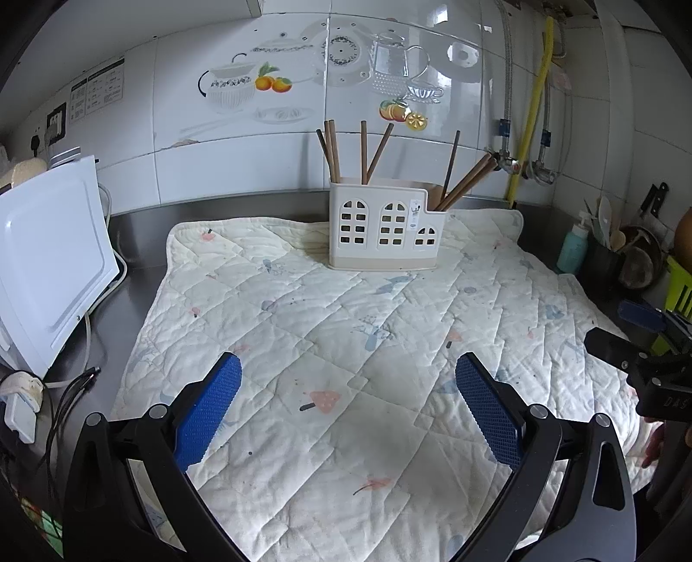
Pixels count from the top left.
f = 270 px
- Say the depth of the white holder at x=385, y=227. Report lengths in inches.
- About 16.0in from the camera.
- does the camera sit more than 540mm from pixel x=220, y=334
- no
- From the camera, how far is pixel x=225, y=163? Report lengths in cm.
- About 41.3cm.
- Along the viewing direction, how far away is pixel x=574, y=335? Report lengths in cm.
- It's about 29.5cm away.
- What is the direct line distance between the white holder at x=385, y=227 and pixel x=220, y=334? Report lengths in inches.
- It's about 11.2in.
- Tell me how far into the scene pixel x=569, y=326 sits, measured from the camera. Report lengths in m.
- About 0.312m from the camera.
